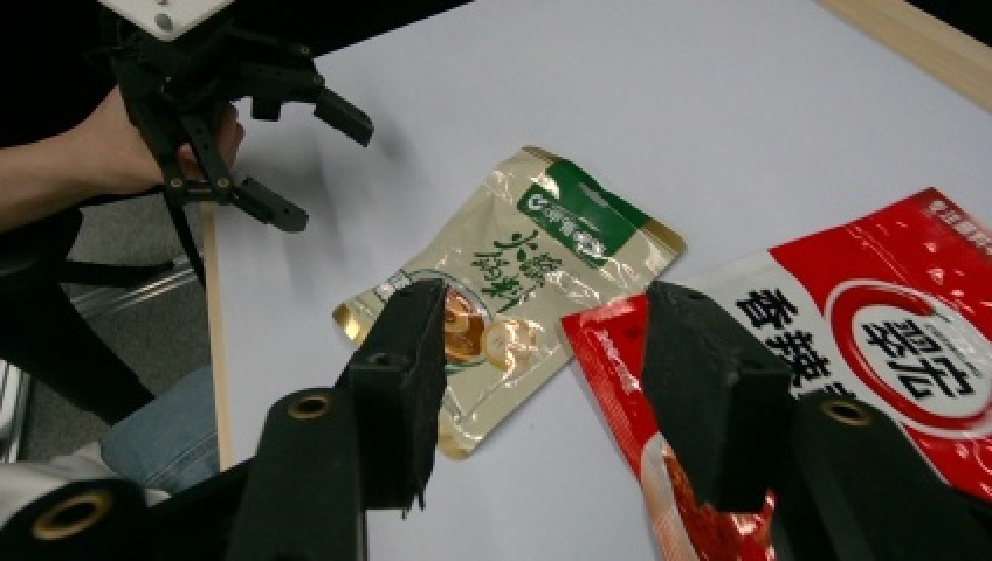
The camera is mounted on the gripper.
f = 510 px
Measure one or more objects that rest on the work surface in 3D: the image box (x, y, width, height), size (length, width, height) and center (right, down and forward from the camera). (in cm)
- gold green food pouch: [335, 147, 348, 311], [17.6, 12.3, 1.6], [0.4, -0.1, 30.2] cm

